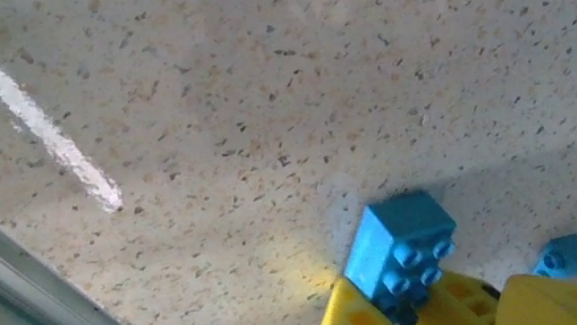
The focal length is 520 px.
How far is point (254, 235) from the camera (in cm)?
20.0
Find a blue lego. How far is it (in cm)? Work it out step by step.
Position in the image: (406, 231)
Opposite edges: (370, 300), (428, 195)
Size in the image = sqrt((428 - 370)^2 + (300 - 195)^2) = 120 px
True size ≈ 5.0 cm
Depth = focal length * true size / size in the image = 520 * 5.0 / 120 = 21.7 cm
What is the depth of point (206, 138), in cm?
16.7
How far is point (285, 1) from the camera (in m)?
0.149
